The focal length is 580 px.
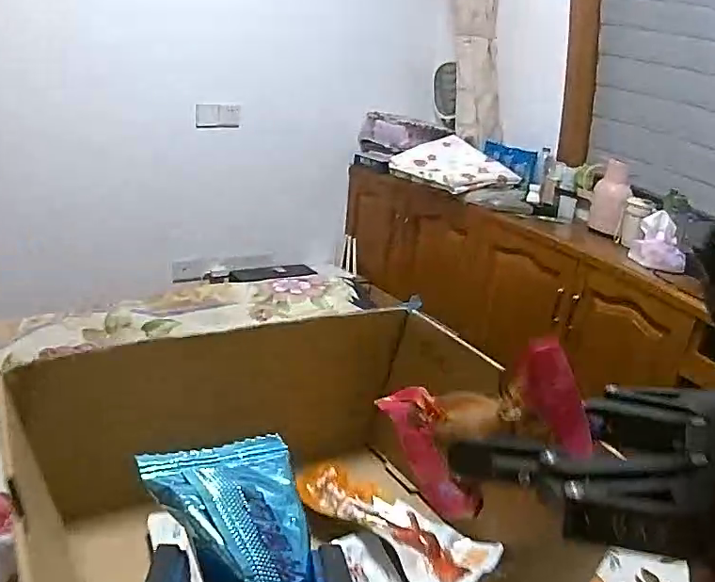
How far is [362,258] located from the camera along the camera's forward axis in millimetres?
2449

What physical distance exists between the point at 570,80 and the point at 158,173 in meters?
1.52

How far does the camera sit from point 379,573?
1.078 feet

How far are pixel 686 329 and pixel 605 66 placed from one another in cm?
106.6

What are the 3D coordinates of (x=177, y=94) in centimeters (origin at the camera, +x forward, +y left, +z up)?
(192.7, 60.6, 72.6)

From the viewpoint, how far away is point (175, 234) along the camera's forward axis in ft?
6.91

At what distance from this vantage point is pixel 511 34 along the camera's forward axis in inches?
82.36

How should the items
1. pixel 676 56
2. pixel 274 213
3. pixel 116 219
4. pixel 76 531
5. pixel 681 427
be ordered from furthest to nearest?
pixel 274 213, pixel 116 219, pixel 676 56, pixel 76 531, pixel 681 427

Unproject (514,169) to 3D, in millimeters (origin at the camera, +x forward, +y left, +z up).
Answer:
(2030, -573, 455)

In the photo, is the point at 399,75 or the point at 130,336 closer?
the point at 130,336

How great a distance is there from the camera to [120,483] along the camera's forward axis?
0.35 m

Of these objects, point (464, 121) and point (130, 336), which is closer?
point (130, 336)

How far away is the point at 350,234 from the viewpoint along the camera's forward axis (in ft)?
8.21

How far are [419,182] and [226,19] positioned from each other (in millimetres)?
904

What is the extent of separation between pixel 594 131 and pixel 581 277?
722 mm

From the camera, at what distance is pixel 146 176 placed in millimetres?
1966

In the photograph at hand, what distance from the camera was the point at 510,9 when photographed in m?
2.06

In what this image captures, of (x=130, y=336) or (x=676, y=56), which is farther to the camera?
(x=676, y=56)

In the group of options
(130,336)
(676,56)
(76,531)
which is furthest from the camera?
(676,56)

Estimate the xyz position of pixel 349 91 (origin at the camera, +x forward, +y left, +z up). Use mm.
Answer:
(2301, 8, 825)

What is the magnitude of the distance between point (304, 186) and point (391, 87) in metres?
0.59

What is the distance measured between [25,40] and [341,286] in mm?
1308

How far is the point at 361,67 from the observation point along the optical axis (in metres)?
2.29
